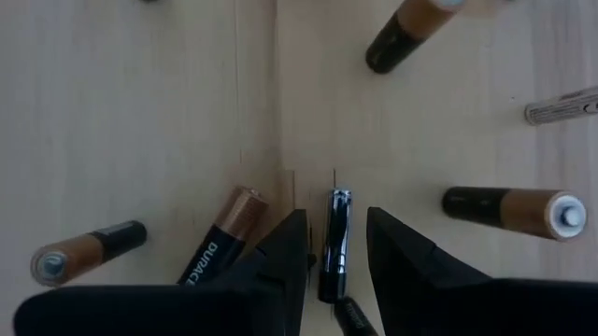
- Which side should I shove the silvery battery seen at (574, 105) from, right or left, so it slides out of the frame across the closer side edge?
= left
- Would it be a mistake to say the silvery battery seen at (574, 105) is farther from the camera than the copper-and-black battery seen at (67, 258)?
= no
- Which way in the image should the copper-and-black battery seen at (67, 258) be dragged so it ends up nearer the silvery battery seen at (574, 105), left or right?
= right
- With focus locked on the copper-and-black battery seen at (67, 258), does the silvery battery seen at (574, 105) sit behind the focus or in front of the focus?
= behind the focus
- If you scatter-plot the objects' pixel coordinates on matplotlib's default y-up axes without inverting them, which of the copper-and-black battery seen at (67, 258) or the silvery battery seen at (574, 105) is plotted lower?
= the silvery battery
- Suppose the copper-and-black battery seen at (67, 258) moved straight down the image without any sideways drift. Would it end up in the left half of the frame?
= yes
